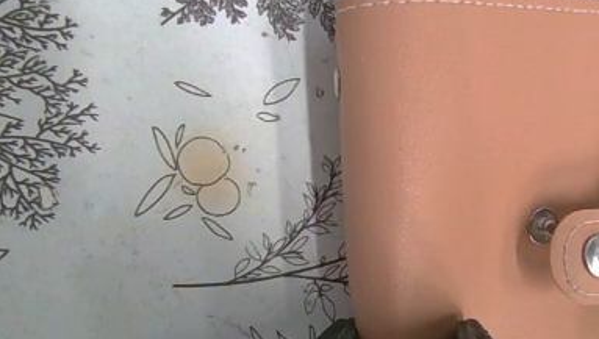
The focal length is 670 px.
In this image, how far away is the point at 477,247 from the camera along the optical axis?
14.1 cm

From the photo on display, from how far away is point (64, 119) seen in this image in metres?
0.131

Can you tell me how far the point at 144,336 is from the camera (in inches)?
5.33

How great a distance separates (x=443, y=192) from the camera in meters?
0.136

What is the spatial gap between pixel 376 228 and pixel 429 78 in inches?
1.24

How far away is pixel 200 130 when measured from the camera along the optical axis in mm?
140

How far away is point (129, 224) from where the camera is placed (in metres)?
0.135

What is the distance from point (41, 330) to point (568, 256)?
10.7cm

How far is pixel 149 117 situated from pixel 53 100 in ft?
0.054

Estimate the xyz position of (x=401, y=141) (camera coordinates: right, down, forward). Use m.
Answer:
(0.020, -0.005, 0.132)

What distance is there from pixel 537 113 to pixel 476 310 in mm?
46

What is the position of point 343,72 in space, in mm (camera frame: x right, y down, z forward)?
(9, -19, 137)

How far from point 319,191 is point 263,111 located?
21 mm

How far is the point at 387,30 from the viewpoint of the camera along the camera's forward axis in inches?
5.13

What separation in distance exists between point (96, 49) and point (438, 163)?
67mm

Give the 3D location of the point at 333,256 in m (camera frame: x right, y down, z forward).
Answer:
(0.008, 0.020, 0.149)

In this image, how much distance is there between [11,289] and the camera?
0.419 ft

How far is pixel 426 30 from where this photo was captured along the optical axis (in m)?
0.131
